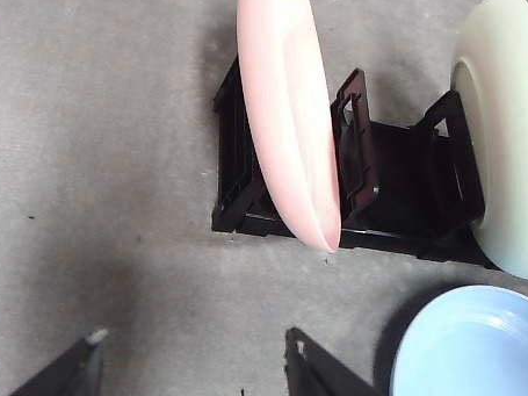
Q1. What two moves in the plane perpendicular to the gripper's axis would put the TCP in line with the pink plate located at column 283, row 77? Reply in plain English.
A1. To line the gripper up with the pink plate located at column 283, row 77 in its own frame, it should move 4.1 centimetres to the right and 4.7 centimetres up.

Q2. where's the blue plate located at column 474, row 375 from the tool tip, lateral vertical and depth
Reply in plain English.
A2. Move the gripper 20.2 centimetres to the right, 17.1 centimetres down and 21.8 centimetres forward.

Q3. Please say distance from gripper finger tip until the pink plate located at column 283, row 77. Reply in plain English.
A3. About 16.6 centimetres from the pink plate located at column 283, row 77.

